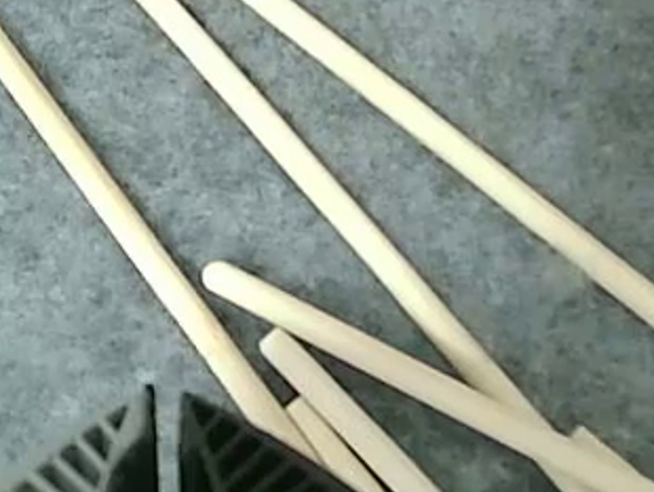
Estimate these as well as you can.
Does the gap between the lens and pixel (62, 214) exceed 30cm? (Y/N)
N
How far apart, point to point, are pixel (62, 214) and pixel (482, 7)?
8.7cm
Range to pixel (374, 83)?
17.4cm
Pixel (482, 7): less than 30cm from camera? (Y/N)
Y
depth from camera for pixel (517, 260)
17.1cm
